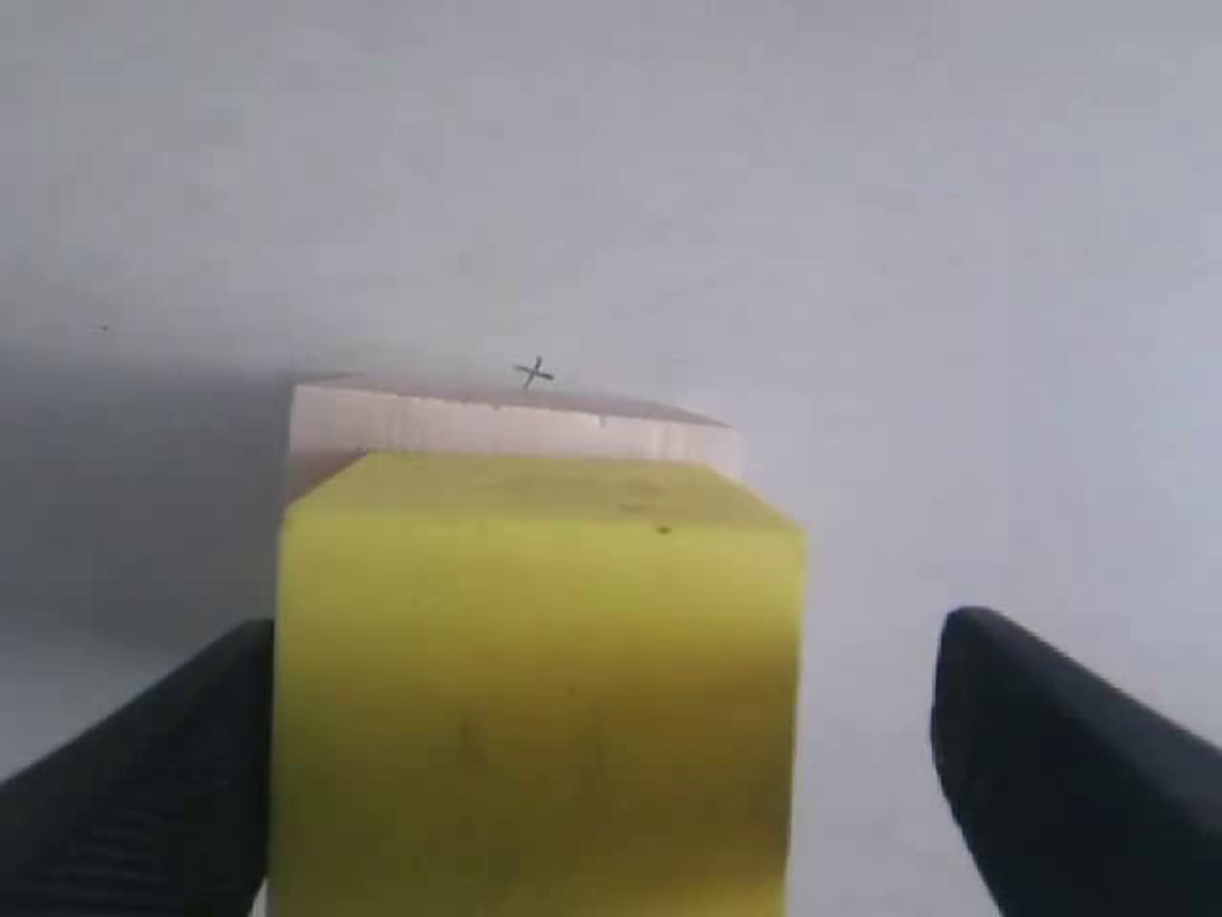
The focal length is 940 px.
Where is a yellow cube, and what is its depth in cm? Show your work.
Location: (537, 654)
Endpoints: (274, 683), (796, 694)
Size in the image = √((796 − 274)² + (694 − 683)²) = 522 px
Actual size ≈ 5.7 cm
Distance from the camera = focal length × actual size / size in the image = 940 × 5.7 / 522 = 10.3 cm
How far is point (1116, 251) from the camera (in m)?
0.254
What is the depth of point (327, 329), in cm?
23.6
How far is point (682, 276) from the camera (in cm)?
24.4
